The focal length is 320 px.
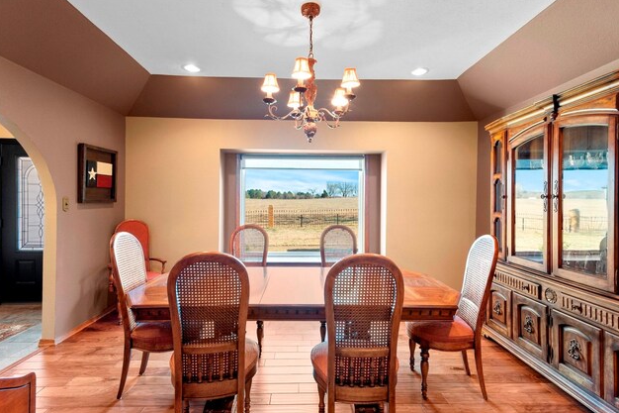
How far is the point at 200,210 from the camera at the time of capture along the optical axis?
12.8 ft

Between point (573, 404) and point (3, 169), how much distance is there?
5967 mm

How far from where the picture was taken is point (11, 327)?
10.6 feet

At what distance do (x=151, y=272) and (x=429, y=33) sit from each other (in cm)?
372

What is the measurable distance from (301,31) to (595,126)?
2130 mm

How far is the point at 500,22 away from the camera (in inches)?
93.1

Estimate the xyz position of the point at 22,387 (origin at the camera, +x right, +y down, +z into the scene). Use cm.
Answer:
(-84, 53, 92)

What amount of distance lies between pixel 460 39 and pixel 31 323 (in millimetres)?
4984

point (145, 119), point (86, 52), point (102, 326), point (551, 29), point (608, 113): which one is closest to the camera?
point (608, 113)

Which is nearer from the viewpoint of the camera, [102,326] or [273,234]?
[102,326]

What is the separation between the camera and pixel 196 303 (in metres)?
1.52

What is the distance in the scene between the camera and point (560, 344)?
214 cm

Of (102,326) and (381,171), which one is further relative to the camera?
(381,171)

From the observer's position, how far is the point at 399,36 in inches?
101

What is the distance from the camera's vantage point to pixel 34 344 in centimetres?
286

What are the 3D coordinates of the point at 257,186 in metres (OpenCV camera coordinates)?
(-0.72, -0.27, 4.38)

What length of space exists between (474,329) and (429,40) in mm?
2261

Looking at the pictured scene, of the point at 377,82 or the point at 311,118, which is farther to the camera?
the point at 377,82

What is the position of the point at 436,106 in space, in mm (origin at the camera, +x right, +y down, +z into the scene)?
(1499, -1177, 3708)

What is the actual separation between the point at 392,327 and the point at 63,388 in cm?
234

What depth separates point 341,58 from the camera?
9.65 feet

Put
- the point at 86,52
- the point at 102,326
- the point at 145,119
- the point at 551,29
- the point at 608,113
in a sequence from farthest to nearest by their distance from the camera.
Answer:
the point at 145,119
the point at 102,326
the point at 86,52
the point at 551,29
the point at 608,113

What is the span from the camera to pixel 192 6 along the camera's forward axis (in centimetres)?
221
